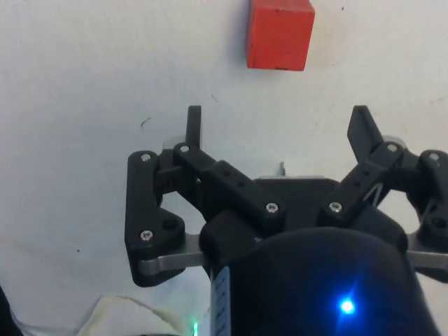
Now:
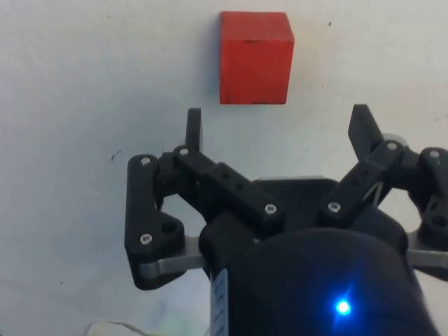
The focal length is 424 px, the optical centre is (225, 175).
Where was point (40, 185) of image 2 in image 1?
[73, 148]
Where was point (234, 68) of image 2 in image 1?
[262, 34]
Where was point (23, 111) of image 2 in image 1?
[68, 74]
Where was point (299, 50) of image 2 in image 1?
[316, 31]
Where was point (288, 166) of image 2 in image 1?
[299, 141]
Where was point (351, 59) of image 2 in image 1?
[360, 41]
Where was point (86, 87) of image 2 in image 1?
[127, 54]
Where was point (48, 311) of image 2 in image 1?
[62, 280]
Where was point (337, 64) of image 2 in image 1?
[348, 46]
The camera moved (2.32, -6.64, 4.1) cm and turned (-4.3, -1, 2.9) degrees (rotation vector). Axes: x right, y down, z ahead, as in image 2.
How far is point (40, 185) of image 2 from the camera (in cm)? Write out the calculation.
In image 1: (73, 148)
Lens distortion: small
Corrected for the turn = (73, 148) rotated by (4.3, 1, -2.9) degrees = (78, 124)
Parallax in y = 124 - 185 = -61 px
Pixels from centre = 124 - 175 = -51 px
Depth = (focal length * move down - pixels from centre * move ahead) / parallax = (424 * (-6.64) - (-51) * 4.1) / (-61) = (-2815.36 - (-209.1)) / (-61) = -2606.26 / (-61) = 42.7 cm
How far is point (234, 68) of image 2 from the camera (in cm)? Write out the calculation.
In image 1: (262, 34)
Lens distortion: small
Corrected for the turn = (262, 34) rotated by (4.3, 1, -2.9) degrees = (262, -5)
Parallax in y = -5 - 68 = -73 px
Pixels from centre = -5 - 175 = -180 px
Depth = (focal length * move down - pixels from centre * move ahead) / parallax = (424 * (-6.64) - (-180) * 4.1) / (-73) = (-2815.36 - (-738)) / (-73) = -2077.36 / (-73) = 28.5 cm
